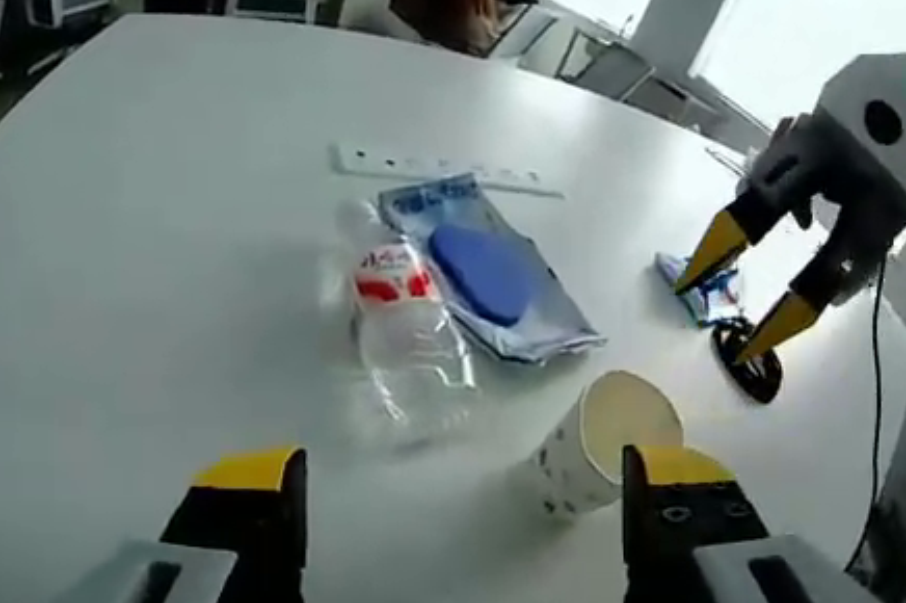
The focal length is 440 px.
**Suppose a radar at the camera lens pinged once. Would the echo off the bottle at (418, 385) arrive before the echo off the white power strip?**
yes

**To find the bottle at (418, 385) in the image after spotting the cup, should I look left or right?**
left

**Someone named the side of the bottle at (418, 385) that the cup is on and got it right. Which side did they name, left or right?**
right

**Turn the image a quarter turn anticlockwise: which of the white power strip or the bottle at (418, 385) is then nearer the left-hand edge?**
the white power strip

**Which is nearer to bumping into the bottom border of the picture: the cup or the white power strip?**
the cup

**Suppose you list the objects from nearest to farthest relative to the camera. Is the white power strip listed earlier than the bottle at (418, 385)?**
no

